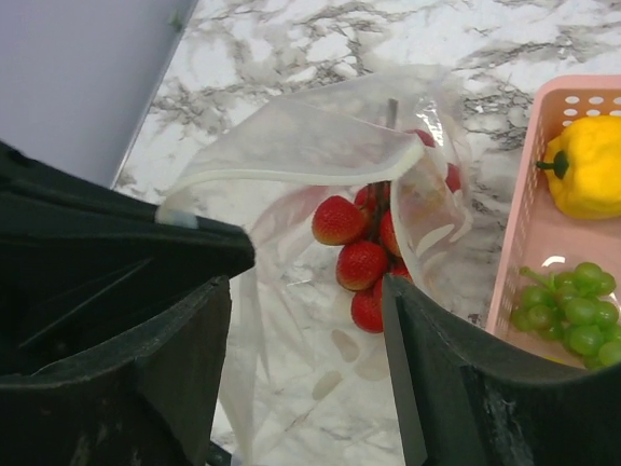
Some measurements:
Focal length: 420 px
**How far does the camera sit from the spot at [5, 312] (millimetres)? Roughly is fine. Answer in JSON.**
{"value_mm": 133}

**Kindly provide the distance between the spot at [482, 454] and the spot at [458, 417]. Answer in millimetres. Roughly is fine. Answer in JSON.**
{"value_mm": 7}

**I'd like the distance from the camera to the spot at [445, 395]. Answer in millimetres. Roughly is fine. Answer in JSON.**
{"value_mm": 74}

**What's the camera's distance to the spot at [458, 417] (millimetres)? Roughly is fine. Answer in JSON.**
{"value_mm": 66}

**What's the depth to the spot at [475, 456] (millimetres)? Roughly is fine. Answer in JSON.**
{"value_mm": 62}

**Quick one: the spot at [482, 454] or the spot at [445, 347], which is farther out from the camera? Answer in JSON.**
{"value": "spot at [445, 347]"}

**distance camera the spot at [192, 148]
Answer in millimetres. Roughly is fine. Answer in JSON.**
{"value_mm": 563}

